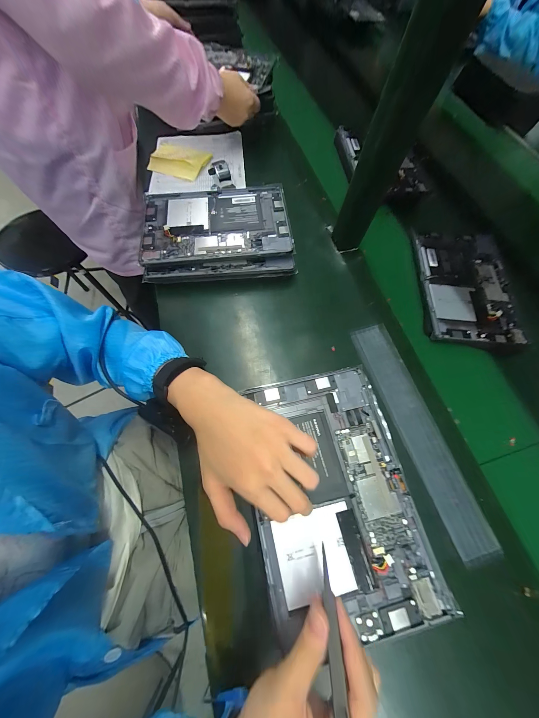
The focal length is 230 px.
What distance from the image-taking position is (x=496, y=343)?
39.2cm

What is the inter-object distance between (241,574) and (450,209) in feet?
2.778

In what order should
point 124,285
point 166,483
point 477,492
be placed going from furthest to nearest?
1. point 124,285
2. point 166,483
3. point 477,492

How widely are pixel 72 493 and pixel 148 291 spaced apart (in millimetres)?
774

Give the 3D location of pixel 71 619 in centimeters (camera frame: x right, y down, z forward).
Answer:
(-19.6, 25.8, 23.3)

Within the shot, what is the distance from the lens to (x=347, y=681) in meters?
0.157

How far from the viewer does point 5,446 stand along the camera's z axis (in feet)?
0.693

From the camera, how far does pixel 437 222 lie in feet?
1.996

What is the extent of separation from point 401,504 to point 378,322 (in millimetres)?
270

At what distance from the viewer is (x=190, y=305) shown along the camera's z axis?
16.27 inches

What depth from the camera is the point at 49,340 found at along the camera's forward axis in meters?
0.269

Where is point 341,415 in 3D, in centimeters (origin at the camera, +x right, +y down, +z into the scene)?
(8.8, 6.9, 28.9)

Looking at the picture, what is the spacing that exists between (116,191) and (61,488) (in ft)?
1.935

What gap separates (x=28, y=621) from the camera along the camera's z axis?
0.609ft

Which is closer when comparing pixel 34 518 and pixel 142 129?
pixel 34 518

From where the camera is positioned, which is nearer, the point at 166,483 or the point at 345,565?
the point at 345,565

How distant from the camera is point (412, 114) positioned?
293mm

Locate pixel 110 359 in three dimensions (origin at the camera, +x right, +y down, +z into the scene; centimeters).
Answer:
(-21.4, 0.1, 31.6)

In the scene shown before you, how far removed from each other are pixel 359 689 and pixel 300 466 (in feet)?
0.448

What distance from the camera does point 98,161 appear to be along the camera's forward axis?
47.4 centimetres

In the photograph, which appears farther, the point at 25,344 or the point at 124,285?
the point at 124,285

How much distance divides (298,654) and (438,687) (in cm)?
22.6

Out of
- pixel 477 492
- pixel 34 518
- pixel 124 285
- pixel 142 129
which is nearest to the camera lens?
pixel 34 518
